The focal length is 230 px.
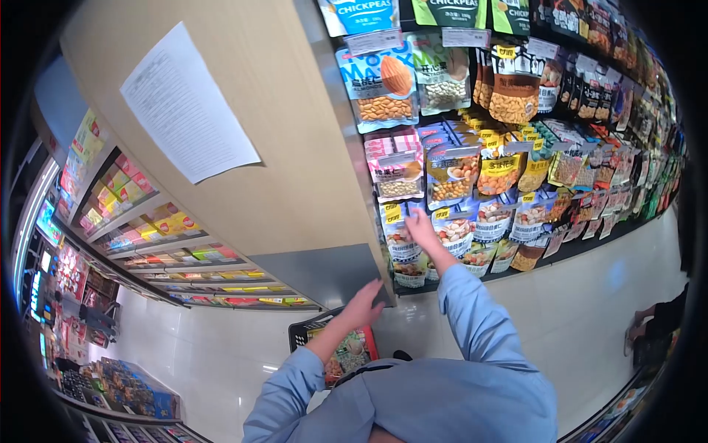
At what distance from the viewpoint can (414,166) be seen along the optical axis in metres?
0.665

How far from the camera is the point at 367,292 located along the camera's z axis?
0.571 m

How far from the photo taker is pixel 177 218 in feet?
2.160

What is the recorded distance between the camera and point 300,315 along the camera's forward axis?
4.896 feet

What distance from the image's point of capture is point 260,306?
1.494 meters

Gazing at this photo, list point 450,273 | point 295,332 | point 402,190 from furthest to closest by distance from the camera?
point 295,332
point 402,190
point 450,273

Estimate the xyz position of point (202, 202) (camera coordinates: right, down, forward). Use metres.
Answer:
(-0.380, -0.039, 0.479)

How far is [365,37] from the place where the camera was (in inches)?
11.63

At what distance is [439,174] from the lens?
2.106 feet

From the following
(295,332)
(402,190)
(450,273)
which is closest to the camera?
(450,273)

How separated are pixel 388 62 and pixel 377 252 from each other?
539 mm

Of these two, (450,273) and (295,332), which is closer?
(450,273)

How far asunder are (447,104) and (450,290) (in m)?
0.506

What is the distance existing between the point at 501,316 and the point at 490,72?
0.598m

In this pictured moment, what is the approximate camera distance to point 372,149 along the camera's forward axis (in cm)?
64.1

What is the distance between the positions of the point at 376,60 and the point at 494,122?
17.60 inches

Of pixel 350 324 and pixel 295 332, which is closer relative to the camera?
pixel 350 324

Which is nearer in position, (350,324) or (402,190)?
(350,324)

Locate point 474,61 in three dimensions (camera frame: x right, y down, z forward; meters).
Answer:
(0.330, -0.426, 0.439)

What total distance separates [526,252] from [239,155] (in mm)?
1486

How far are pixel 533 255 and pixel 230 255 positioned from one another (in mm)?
1657

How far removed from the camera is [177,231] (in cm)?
70.6

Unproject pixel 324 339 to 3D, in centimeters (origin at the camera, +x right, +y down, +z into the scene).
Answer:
(-6.4, 27.3, 45.2)
